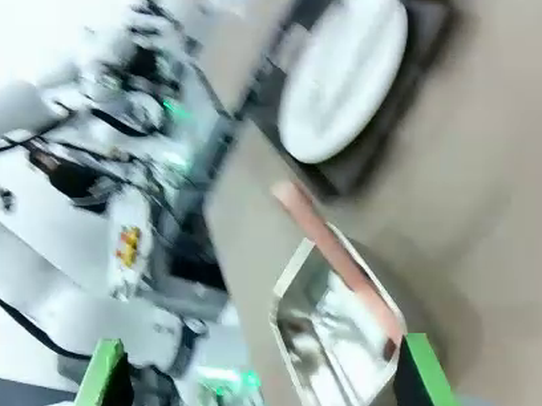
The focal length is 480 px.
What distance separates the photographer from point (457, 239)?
1.259ft

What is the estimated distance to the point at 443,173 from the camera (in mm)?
426

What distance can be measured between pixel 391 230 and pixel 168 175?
155.2 centimetres

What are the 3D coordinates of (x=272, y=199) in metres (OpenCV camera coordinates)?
(0.003, -0.005, 0.721)

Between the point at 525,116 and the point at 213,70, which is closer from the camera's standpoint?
the point at 525,116

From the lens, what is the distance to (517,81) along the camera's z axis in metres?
0.375

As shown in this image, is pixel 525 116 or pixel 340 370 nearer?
pixel 525 116

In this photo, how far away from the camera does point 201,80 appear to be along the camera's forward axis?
7.711 ft

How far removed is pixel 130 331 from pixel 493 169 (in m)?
0.655

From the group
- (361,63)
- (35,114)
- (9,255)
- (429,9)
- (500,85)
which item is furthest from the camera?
(35,114)

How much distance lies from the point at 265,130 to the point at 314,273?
356mm

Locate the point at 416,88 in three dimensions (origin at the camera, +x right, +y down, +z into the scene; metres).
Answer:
(0.158, -0.126, 0.502)

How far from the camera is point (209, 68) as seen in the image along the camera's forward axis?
2271 mm

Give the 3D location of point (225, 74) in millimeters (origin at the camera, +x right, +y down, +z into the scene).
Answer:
(-190, -536, 1964)

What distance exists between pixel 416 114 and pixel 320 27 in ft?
1.051

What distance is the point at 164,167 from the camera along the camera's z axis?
190.0 cm

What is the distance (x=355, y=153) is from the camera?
0.559 m

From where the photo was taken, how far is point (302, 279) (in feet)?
1.600

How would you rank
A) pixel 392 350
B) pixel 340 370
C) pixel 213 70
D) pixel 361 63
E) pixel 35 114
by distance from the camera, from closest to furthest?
pixel 392 350 → pixel 340 370 → pixel 361 63 → pixel 35 114 → pixel 213 70

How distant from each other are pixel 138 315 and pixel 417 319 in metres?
0.576

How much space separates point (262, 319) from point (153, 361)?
1.043ft

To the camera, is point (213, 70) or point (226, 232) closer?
point (226, 232)

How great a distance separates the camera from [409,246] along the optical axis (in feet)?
1.420
